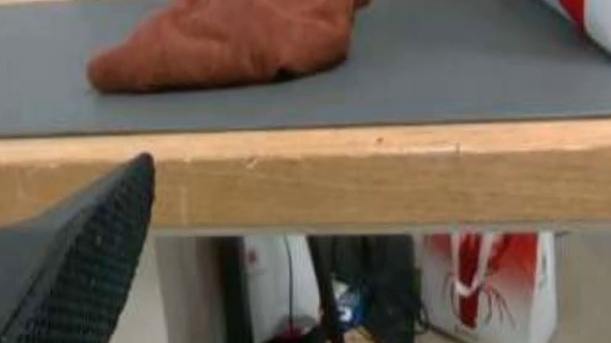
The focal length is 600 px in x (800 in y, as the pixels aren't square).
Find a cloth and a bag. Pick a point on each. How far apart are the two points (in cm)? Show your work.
Cloth: pixel (260, 11), depth ≈ 29.9 cm
Bag: pixel (490, 284), depth ≈ 137.4 cm
Difference across the image ≈ 47.0 cm
Depth difference = 137.4 - 29.9 = 107.5 cm
Distance = sqrt(difference across the image^2 + depth difference^2) = sqrt(47.0^2 + 107.5^2) = 117.3 cm
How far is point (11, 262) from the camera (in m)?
0.08
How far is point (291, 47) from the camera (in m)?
0.29
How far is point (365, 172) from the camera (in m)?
0.22
